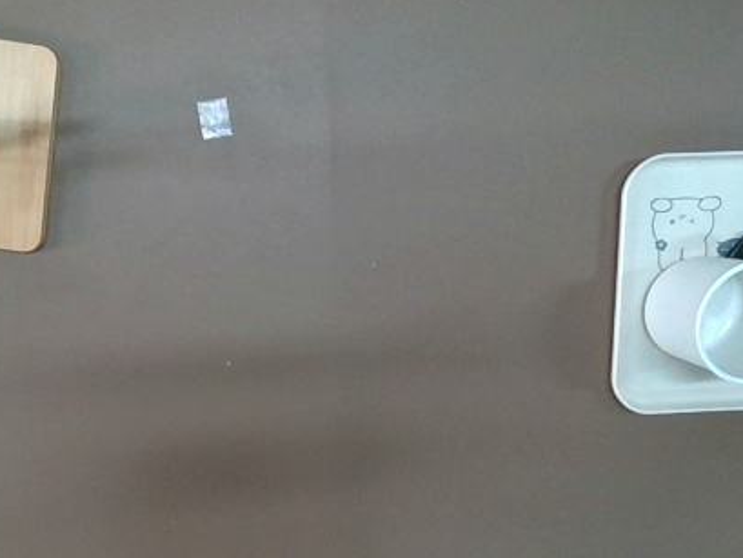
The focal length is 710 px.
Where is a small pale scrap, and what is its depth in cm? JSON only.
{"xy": [215, 111], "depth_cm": 56.1}
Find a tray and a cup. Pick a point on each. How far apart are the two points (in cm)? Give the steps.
Tray: at (687, 202), depth ~ 58.2 cm
Cup: at (734, 315), depth ~ 60.3 cm
Difference across the image ~ 10.7 cm
Depth difference = 60.3 - 58.2 = 2.1 cm
Distance = sqrt(difference across the image**2 + depth difference**2) = sqrt(10.7**2 + 2.1**2) = 10.9 cm
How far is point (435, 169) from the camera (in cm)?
57.4
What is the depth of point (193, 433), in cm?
61.2
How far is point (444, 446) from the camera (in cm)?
62.0
